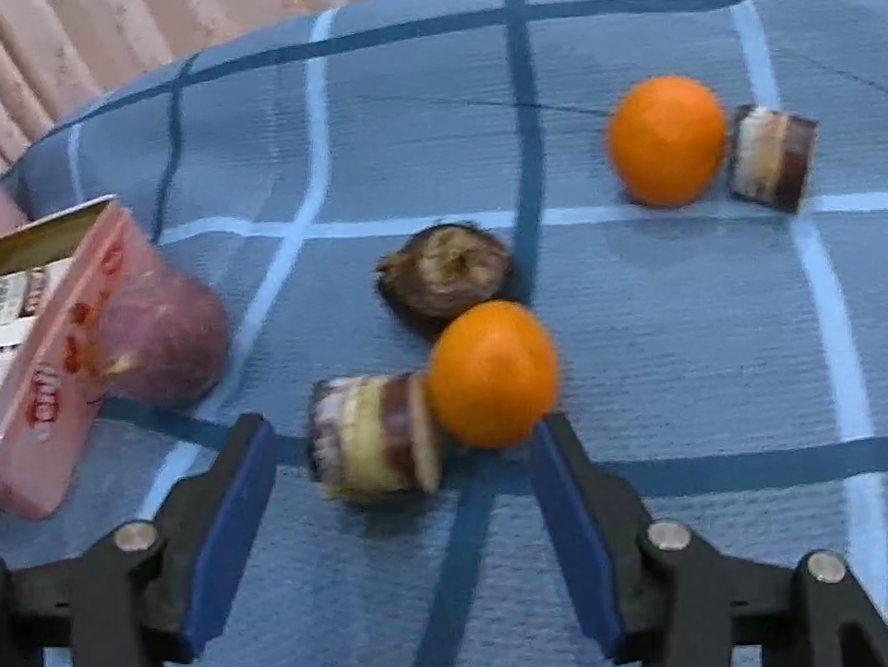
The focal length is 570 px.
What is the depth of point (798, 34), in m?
0.179
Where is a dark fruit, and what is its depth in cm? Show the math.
Location: (447, 271)
Edges: (390, 305), (502, 243)
Span in the image = √((502 - 390)² + (305 - 243)²) = 128 px
Real span ≈ 4.1 cm
Distance from the camera = focal length · real span / span in the image = 570 · 4.1 / 128 = 18.3 cm
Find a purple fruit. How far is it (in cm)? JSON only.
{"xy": [161, 335], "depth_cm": 17.7}
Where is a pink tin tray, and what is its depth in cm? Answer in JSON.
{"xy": [45, 382], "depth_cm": 19.4}
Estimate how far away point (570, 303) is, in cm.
18.1
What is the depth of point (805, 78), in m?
0.179
